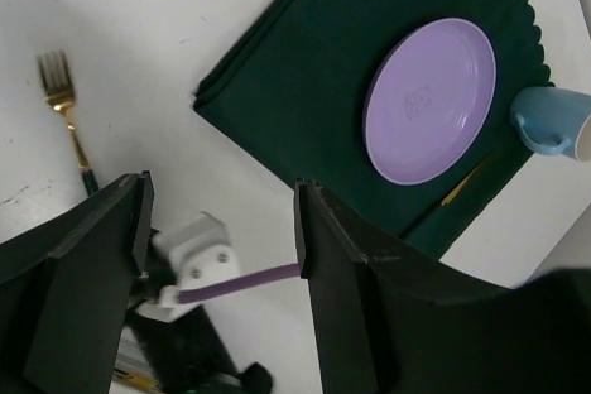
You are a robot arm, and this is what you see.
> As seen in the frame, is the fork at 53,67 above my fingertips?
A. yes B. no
A.
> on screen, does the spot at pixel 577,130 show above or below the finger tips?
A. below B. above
B.
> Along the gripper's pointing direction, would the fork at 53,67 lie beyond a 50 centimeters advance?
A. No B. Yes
A.
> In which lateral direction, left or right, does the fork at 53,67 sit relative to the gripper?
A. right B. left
B.
